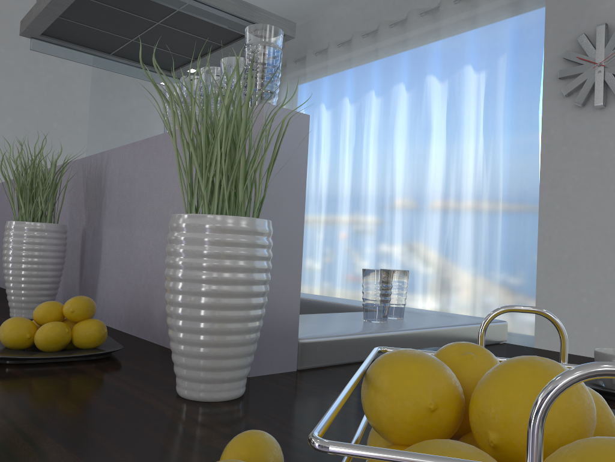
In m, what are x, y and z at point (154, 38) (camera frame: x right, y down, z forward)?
(-0.73, -0.91, 2.53)

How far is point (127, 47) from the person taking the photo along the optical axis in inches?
105

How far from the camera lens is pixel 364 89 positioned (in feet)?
15.8

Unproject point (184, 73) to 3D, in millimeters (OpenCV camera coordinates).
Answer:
(-692, -881, 2988)

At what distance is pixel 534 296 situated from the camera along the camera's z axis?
11.6 ft

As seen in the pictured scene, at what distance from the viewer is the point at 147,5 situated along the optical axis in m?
2.19

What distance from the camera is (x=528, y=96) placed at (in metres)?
3.62

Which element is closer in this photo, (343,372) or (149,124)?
(343,372)

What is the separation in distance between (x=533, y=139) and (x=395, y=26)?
172 centimetres

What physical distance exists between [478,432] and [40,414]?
55cm

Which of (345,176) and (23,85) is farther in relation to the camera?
(345,176)

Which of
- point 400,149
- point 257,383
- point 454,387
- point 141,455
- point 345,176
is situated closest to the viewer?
point 454,387

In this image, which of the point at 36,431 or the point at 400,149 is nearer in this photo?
the point at 36,431

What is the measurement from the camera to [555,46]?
344cm

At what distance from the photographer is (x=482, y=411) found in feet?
0.79

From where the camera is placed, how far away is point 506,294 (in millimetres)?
3666

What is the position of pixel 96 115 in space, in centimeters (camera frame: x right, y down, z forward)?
(-194, -106, 490)

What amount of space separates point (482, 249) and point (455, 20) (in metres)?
1.79

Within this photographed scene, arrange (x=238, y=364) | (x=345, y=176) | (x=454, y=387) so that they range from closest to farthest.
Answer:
1. (x=454, y=387)
2. (x=238, y=364)
3. (x=345, y=176)

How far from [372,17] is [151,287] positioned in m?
4.40

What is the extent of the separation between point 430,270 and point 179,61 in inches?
95.6

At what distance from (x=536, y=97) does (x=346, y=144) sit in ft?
5.95

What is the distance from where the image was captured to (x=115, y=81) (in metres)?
5.01
